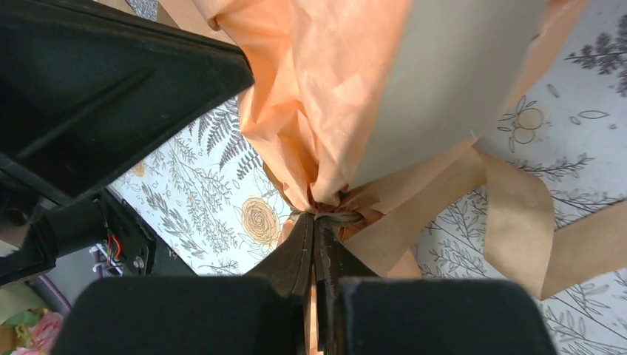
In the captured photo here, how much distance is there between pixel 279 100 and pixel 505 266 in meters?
0.136

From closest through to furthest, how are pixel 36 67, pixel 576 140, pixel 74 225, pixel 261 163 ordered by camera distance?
pixel 36 67, pixel 576 140, pixel 261 163, pixel 74 225

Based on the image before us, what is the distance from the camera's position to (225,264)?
0.298 meters

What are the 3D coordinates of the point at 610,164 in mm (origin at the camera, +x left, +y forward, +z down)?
(-124, 134, -7)

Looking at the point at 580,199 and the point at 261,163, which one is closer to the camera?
the point at 580,199

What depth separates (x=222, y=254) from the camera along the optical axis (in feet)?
0.969

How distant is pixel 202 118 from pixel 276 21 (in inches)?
6.52

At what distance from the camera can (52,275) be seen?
1.934 feet

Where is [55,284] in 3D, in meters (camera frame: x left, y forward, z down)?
(0.494, 0.597, 0.195)

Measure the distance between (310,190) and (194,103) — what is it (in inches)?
2.20

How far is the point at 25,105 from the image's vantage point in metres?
0.095

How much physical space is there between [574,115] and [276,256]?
13.9cm

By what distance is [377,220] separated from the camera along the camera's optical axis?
15.7 cm

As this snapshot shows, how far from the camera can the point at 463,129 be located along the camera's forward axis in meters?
0.114

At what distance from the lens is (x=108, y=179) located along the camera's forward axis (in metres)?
0.114

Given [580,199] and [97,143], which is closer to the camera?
[97,143]

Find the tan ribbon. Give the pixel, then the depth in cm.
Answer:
(517, 214), 14.8 cm

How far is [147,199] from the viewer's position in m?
0.345
